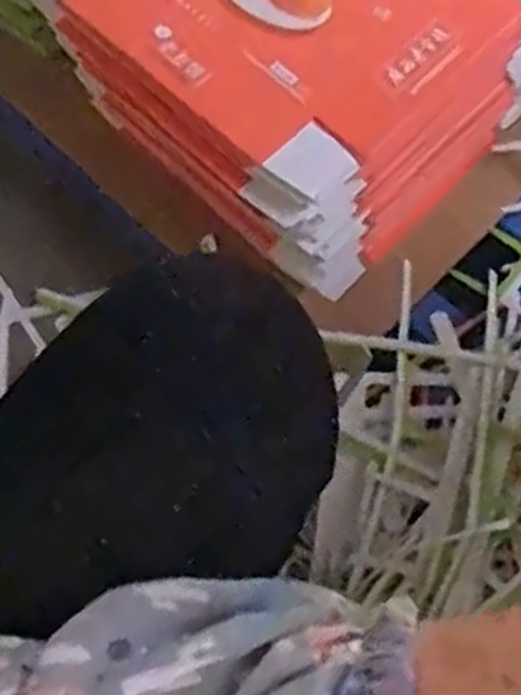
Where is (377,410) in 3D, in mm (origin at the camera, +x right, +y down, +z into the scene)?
(81, 43, 666)

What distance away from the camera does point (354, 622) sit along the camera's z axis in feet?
1.069

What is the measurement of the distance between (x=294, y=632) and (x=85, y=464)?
16.5 centimetres

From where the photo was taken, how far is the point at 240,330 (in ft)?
1.484

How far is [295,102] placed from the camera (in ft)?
2.037

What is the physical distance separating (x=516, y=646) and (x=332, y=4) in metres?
0.466

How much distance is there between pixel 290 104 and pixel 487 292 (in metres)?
0.241

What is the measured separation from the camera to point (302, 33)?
63.4 centimetres

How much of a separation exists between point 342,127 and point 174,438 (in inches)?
10.20

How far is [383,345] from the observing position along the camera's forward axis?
66.8 cm

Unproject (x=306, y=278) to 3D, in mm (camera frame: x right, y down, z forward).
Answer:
(34, -52, 715)

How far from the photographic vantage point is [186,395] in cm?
45.8

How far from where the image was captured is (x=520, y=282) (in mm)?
758

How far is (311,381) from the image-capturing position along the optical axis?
1.521ft

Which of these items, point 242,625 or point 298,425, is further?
point 298,425

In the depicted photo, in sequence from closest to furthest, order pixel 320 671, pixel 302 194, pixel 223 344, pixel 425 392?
1. pixel 320 671
2. pixel 223 344
3. pixel 302 194
4. pixel 425 392

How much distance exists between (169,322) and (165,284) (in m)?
0.019

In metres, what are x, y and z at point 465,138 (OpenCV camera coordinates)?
(0.162, -0.163, 0.730)

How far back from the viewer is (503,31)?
631mm

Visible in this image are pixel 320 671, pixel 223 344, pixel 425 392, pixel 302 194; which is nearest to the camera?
pixel 320 671

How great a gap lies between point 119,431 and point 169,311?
0.063m

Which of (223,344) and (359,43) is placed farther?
(359,43)
